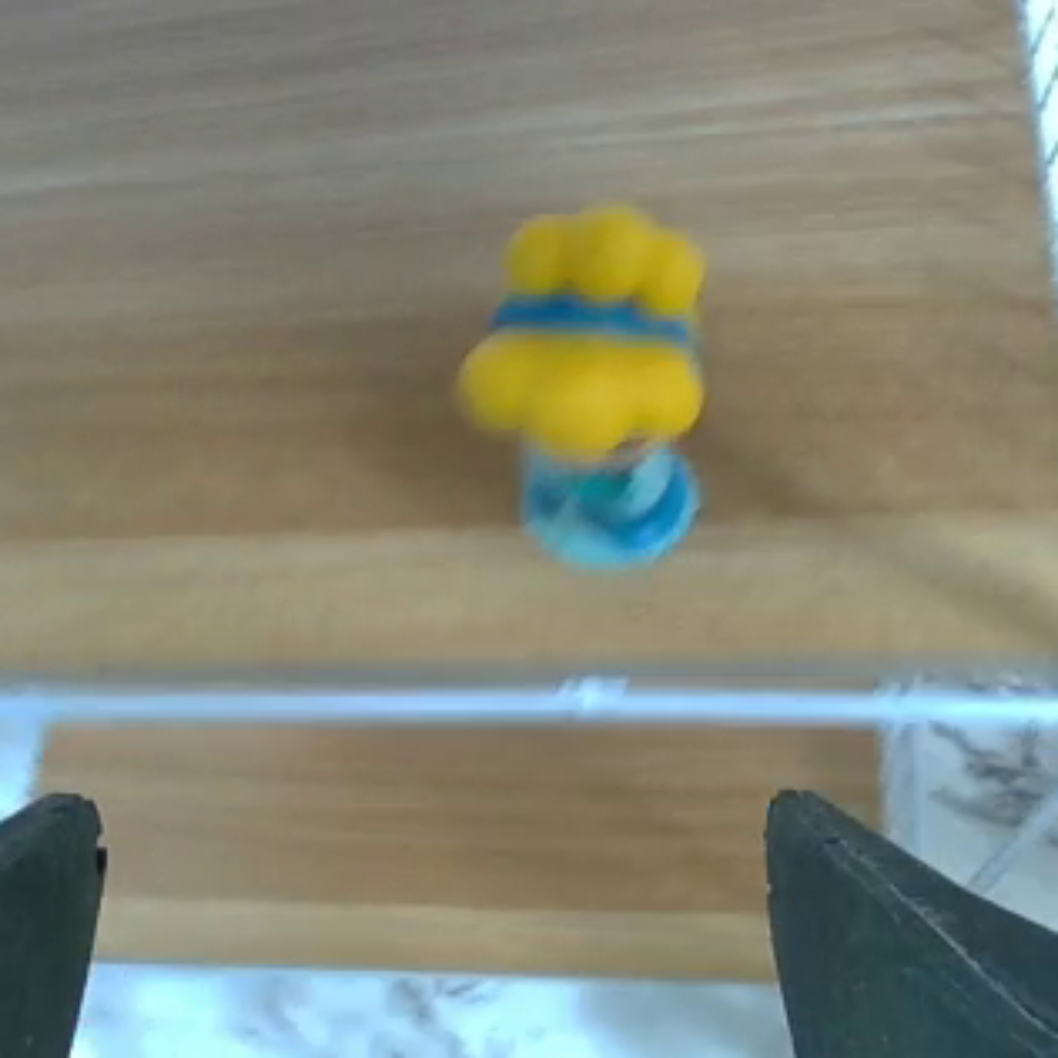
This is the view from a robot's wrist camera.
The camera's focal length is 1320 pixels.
The yellow duck-like toy seen at [587, 373] has a width of 1.2 inches.
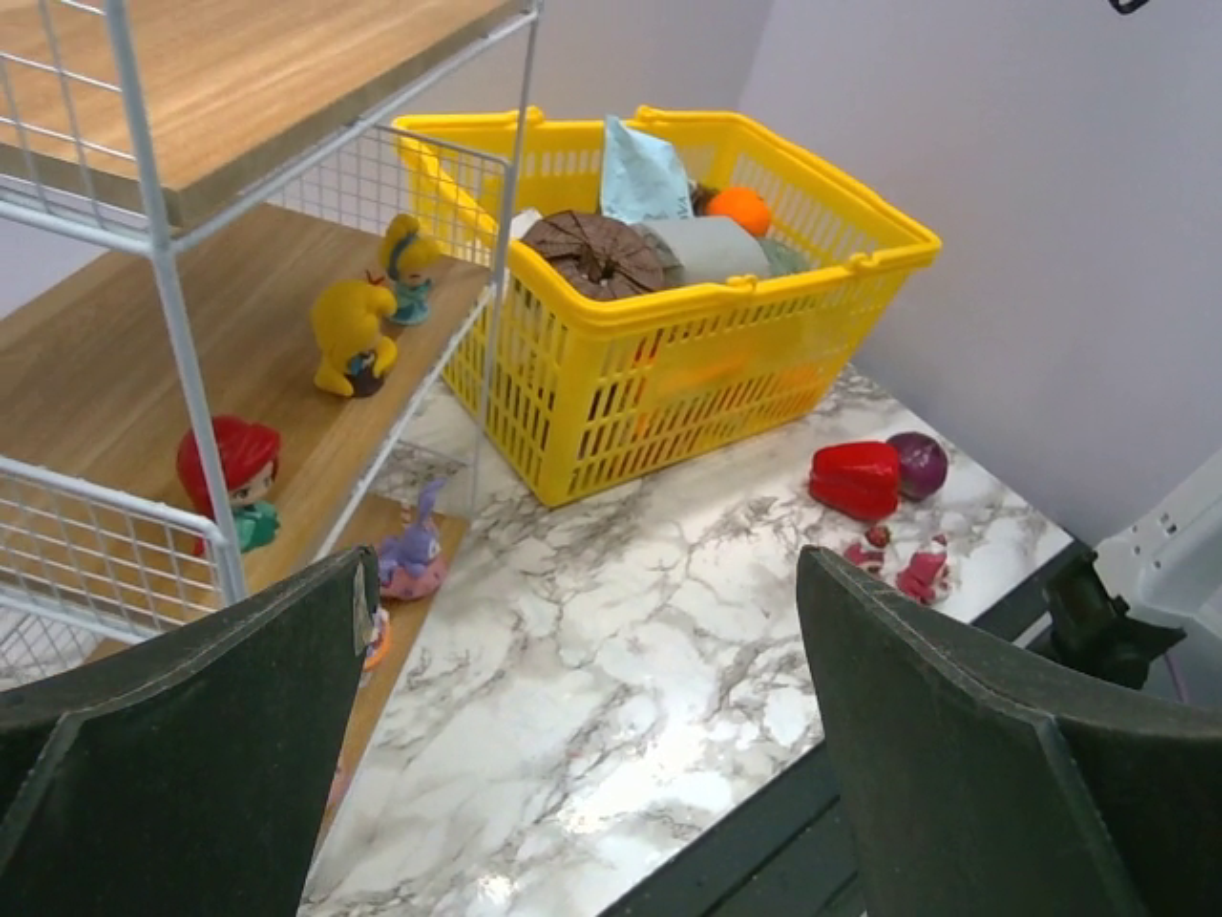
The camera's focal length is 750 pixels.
The red pepper seen at [854, 476] has a width of 3.3 inches.
